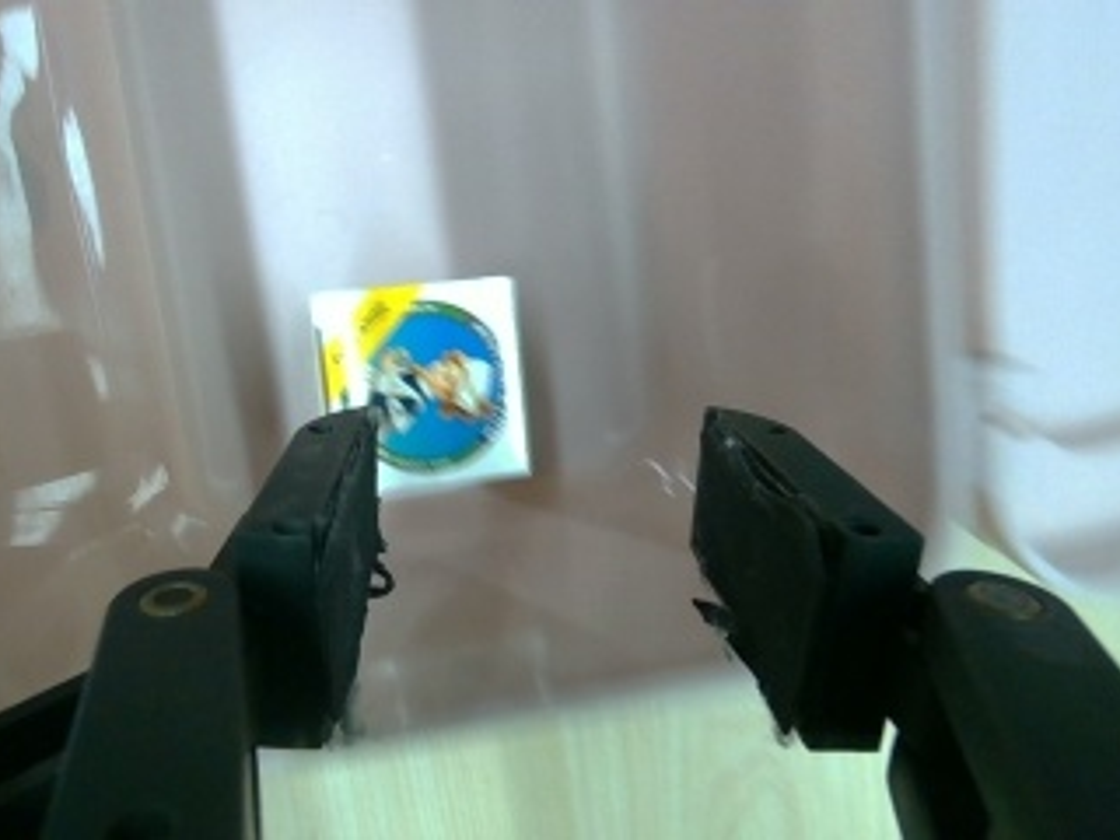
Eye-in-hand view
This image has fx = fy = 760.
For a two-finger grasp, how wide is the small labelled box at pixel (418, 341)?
5.6 cm

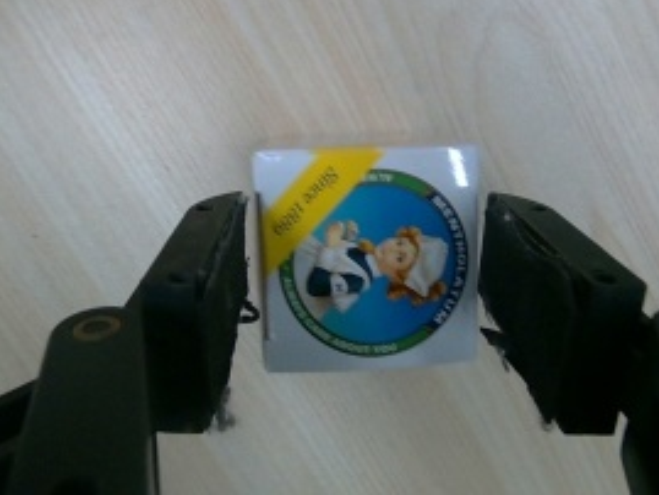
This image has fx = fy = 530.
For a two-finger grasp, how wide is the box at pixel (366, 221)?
4.1 cm

